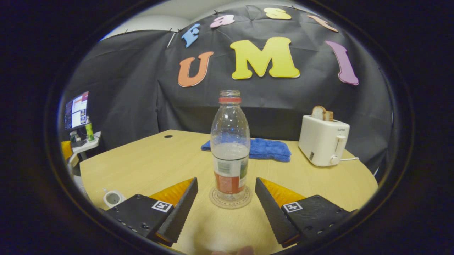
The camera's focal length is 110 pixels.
Splitting the image down the middle, would the right piece hold less or more of the white toaster at x=324, y=135 than the left piece?
(A) less (B) more
B
Suppose a fan blew on the white toaster at x=324, y=135 from the side that faces the centre of the picture. Which way would it get pushed, right or left?
(A) left (B) right
B
